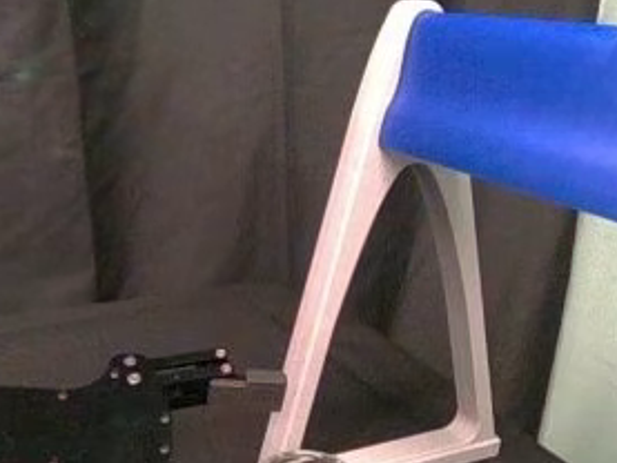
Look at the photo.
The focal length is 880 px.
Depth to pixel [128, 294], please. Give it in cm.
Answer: About 83.1 cm
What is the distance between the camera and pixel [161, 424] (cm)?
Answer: About 34.7 cm
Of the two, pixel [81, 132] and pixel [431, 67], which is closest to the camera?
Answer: Pixel [431, 67]
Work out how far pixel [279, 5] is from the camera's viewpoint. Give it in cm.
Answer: About 79.3 cm
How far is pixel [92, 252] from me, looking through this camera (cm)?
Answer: About 78.7 cm
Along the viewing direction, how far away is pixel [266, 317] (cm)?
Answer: About 78.3 cm
